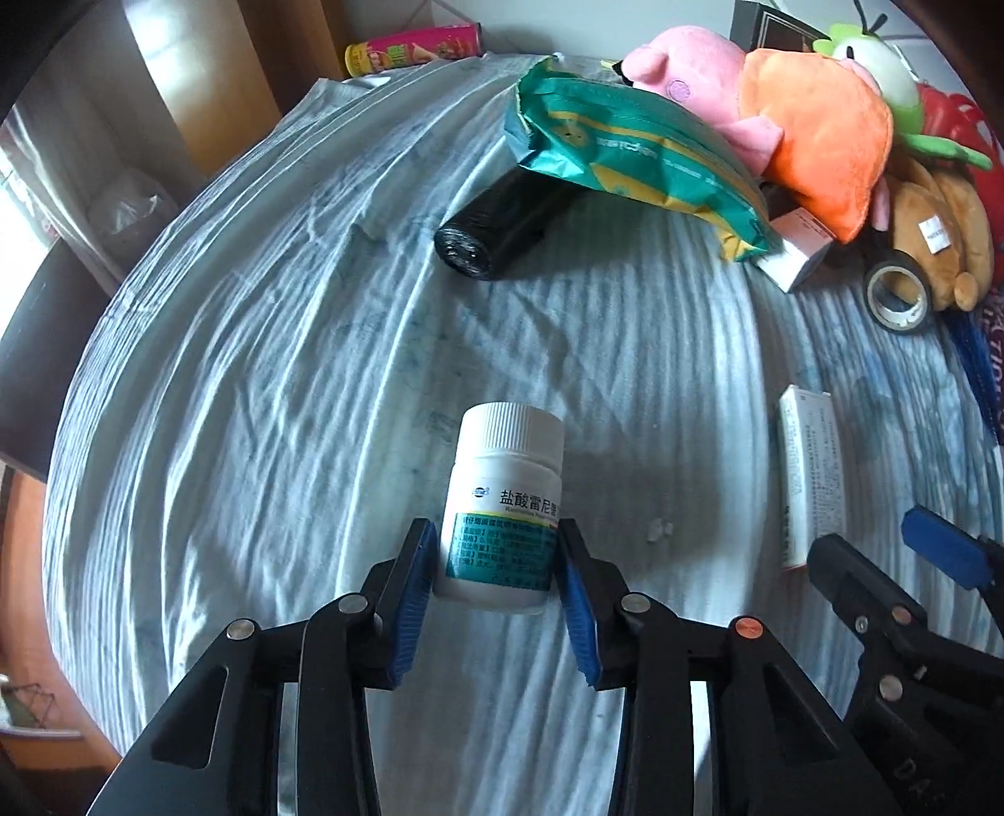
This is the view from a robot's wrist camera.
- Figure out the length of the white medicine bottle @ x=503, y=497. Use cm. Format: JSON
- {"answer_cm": 5.9}
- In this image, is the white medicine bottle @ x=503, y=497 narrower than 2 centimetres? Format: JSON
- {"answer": false}
